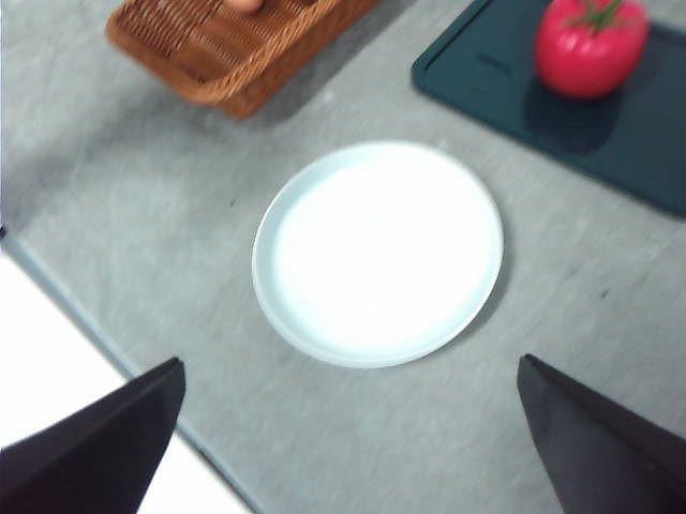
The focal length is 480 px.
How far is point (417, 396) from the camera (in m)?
0.324
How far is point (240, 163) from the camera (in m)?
0.443
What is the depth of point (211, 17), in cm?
53.0
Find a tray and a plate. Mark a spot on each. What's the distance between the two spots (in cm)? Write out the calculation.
Tray: pixel (632, 129), depth ≈ 37.3 cm
Plate: pixel (376, 253), depth ≈ 37.1 cm
Offset in the image plane ≈ 21.8 cm
Depth offset = 37.3 − 37.1 = 0.2 cm
Distance = √(offset in the image plane² + depth offset²) = √(21.8² + 0.2²) = 21.8 cm
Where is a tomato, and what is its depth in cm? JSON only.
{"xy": [591, 46], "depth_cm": 34.3}
